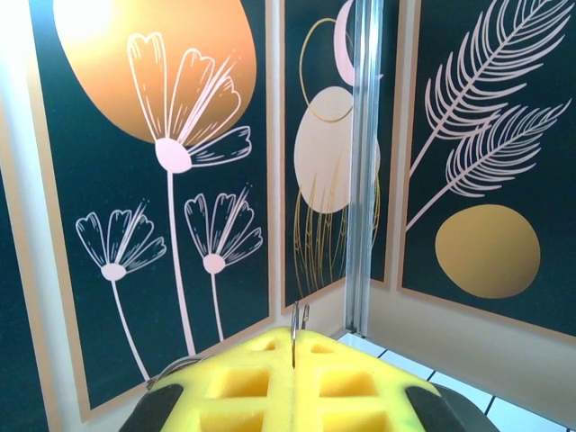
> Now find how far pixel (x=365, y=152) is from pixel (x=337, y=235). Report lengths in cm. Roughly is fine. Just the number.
19
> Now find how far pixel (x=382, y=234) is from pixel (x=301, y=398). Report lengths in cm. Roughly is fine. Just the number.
76
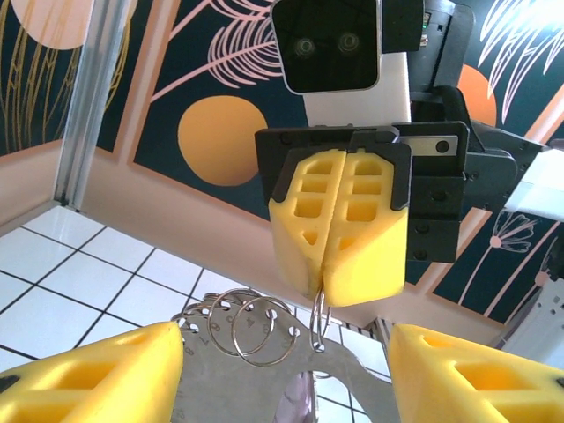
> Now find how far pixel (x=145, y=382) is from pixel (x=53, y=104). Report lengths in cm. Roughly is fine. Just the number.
65
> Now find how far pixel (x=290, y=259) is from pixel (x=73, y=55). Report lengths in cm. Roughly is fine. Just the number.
63
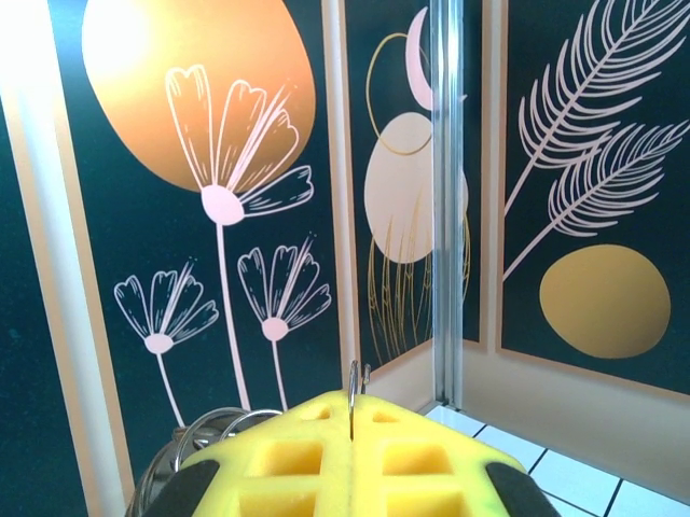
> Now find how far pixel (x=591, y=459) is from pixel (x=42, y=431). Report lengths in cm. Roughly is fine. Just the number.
76
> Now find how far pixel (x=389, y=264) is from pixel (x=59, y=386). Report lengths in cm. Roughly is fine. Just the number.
48
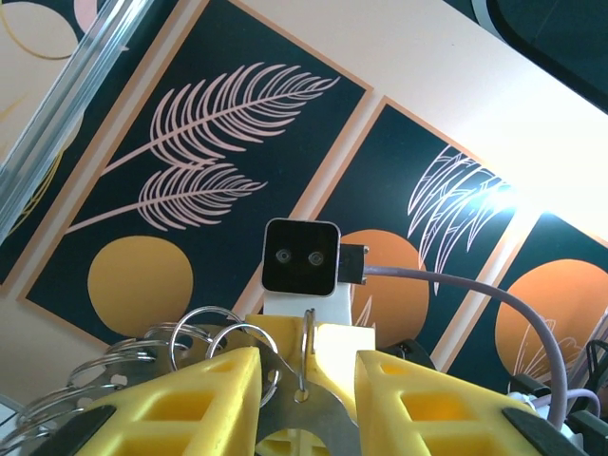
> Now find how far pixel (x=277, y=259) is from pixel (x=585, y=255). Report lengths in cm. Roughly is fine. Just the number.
73
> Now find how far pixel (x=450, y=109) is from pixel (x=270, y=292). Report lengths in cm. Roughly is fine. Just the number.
59
